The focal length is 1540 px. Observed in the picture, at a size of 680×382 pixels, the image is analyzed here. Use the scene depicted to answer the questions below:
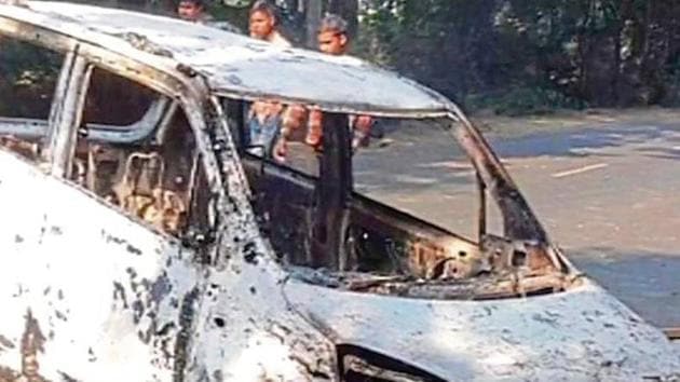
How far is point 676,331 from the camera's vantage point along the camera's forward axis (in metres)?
7.63

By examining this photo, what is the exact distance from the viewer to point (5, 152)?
641cm

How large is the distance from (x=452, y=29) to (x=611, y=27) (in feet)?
12.9

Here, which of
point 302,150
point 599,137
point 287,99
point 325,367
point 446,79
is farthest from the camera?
point 446,79

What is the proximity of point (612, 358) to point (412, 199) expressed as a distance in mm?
9567

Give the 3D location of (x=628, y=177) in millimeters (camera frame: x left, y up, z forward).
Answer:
(-3333, 156, 17812)

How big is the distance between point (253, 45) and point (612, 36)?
2592 cm

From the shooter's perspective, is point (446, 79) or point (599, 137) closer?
point (599, 137)

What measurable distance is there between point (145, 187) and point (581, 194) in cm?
985

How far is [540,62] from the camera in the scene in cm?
3083

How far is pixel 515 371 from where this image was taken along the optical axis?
16.8 feet

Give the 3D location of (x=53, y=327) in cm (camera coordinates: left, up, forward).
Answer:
(109, -52, 585)

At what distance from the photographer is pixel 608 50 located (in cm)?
3170

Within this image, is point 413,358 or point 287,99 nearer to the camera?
point 413,358

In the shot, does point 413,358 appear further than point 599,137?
No

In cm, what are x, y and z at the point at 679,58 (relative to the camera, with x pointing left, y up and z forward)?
(-718, 280, 3266)

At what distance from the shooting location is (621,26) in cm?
3194

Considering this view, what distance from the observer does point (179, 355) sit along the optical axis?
211 inches

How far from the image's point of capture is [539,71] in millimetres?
30641

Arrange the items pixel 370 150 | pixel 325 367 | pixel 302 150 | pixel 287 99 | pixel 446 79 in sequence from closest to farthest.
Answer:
pixel 325 367 → pixel 287 99 → pixel 302 150 → pixel 370 150 → pixel 446 79

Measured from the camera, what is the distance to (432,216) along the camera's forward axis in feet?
44.5

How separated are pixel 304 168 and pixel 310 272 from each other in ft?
5.29

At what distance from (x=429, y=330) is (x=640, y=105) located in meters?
26.5
